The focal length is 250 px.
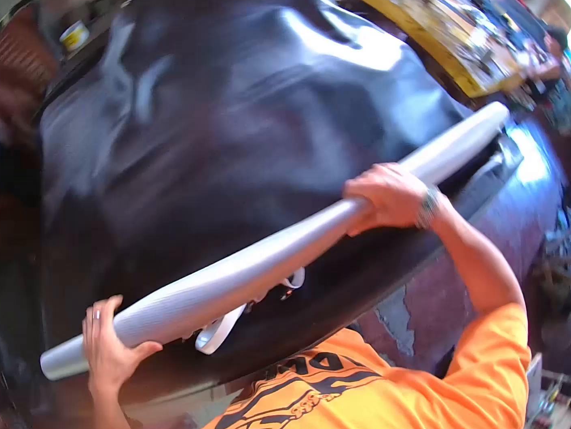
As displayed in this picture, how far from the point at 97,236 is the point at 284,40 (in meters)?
0.573

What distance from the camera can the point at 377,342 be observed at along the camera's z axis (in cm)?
127.7

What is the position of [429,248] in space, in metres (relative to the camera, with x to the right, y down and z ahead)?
(0.263, 0.061, 0.397)

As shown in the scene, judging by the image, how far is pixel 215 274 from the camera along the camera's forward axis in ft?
1.054

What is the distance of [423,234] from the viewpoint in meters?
0.405

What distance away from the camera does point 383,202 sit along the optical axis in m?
0.330

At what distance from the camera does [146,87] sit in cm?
44.0

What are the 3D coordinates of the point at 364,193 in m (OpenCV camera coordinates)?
(0.113, -0.031, 0.347)

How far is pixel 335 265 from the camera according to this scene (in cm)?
43.4

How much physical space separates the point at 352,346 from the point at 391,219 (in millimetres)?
309

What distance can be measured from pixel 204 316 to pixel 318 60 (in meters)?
0.519

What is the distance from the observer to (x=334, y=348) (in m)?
0.453

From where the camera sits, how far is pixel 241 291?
0.323 metres

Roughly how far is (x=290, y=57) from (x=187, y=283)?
1.553ft

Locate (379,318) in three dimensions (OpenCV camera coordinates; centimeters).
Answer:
(56.7, 62.4, 133.2)

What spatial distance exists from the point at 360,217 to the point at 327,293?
0.512 ft

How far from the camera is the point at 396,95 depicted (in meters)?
0.462
